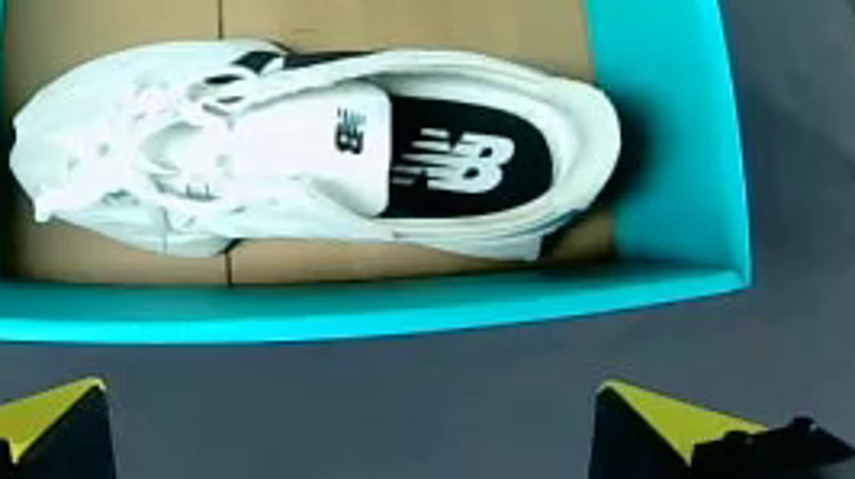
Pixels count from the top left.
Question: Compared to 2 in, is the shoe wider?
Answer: Yep

